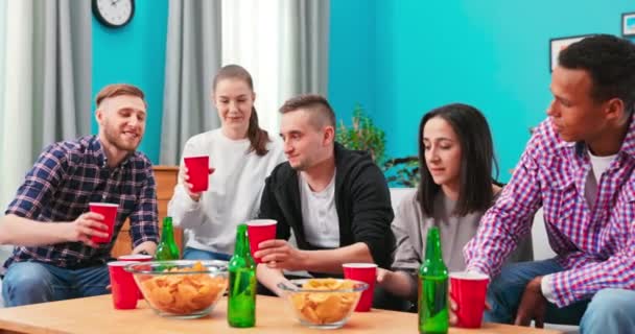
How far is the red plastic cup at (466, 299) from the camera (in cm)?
183.4
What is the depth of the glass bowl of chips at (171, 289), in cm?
195.9
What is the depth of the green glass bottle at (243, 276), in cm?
186.8
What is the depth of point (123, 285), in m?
2.125
